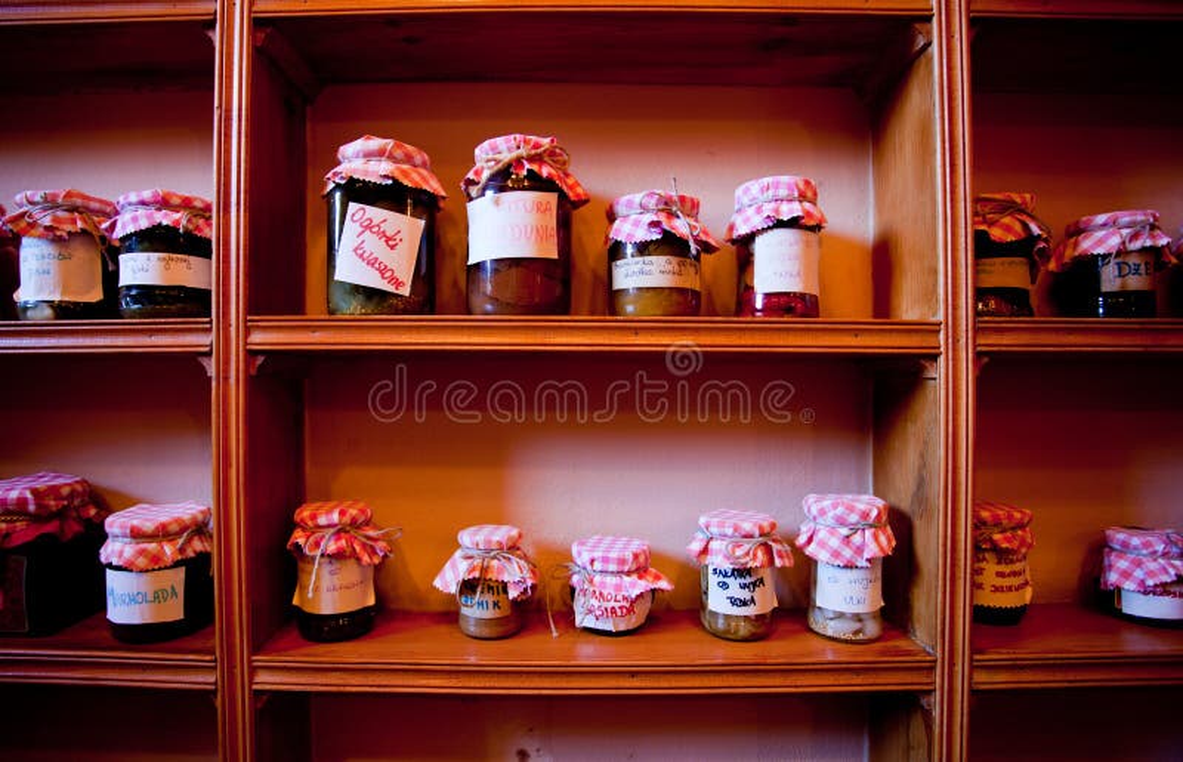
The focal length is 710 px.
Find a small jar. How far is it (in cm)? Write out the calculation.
Pixel: (382, 230)
Edges: (380, 314), (382, 138)
Span in the image = √((382 - 380)² + (314 - 138)²) = 176 px
Actual span ≈ 17.1 cm
Distance = focal length · actual span / span in the image = 710 · 17.1 / 176 = 69.0 cm
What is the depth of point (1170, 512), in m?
0.837
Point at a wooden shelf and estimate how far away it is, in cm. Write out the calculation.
Pixel: (589, 659)
Edges: (252, 665), (932, 659)
Span in the image = √((932 - 252)² + (665 - 659)²) = 680 px
Actual span ≈ 65.1 cm
Distance = focal length · actual span / span in the image = 710 · 65.1 / 680 = 68.0 cm
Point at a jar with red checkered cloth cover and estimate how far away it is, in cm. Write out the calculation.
Pixel: (521, 227)
Edges: (518, 314), (524, 135)
Span in the image = √((524 - 518)² + (314 - 135)²) = 179 px
Actual span ≈ 17.4 cm
Distance = focal length · actual span / span in the image = 710 · 17.4 / 179 = 69.0 cm
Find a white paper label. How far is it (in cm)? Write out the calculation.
Pixel: (377, 249)
Edges: (351, 201), (402, 295)
Span in the image = √((402 - 351)² + (295 - 201)²) = 107 px
Actual span ≈ 10.3 cm
Distance = focal length · actual span / span in the image = 710 · 10.3 / 107 = 68.3 cm
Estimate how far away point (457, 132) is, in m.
0.833
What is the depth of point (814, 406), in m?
0.834
